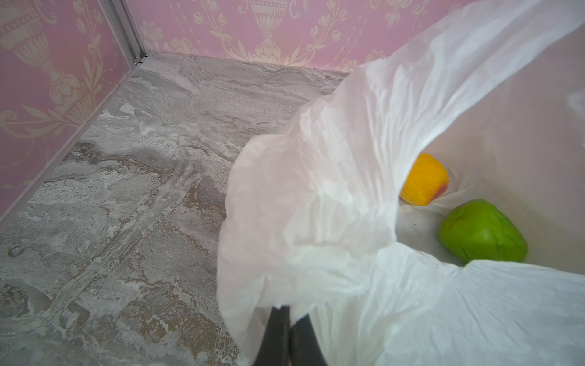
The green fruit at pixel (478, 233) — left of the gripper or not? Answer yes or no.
No.
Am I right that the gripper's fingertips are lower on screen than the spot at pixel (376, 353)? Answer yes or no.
No.
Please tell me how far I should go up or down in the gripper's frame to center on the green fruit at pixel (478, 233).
29 mm down.
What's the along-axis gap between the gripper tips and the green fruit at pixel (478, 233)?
74 mm.
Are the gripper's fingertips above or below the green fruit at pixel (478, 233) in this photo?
Below.
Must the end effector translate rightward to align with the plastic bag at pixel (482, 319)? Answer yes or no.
Yes.
